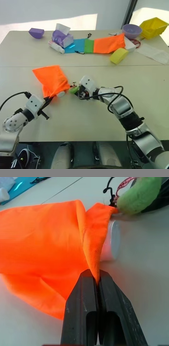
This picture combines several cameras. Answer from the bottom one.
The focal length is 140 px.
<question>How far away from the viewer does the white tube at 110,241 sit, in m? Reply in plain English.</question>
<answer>Seen from the camera, the white tube at 110,241 lies at a depth of 0.111 m.</answer>
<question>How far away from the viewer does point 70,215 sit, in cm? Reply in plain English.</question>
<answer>From where the picture was taken, point 70,215 is about 14.4 cm away.</answer>
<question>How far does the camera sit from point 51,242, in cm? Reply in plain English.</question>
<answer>In this image, the depth of point 51,242 is roughly 12.9 cm.</answer>
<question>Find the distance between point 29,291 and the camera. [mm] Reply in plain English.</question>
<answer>In this image, the depth of point 29,291 is roughly 129 mm.</answer>
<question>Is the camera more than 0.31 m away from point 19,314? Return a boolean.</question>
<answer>false</answer>
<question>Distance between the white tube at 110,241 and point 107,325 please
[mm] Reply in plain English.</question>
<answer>From the white tube at 110,241 to point 107,325 it is 67 mm.</answer>
